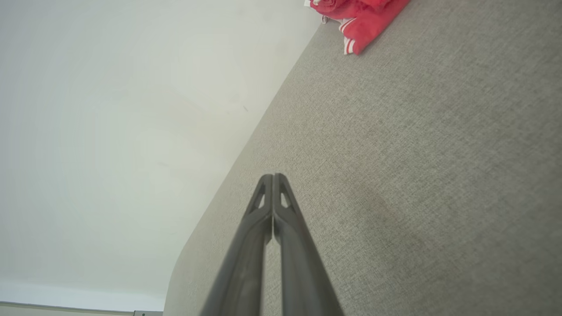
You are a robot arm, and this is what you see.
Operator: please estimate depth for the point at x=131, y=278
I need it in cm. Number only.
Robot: 87.0
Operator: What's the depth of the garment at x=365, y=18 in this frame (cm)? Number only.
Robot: 20.9
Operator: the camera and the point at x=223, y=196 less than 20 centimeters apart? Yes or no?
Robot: No
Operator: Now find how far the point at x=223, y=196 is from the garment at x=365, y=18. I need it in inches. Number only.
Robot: 14.9
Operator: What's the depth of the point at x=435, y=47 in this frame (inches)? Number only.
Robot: 6.3
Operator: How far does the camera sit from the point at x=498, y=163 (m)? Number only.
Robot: 0.107
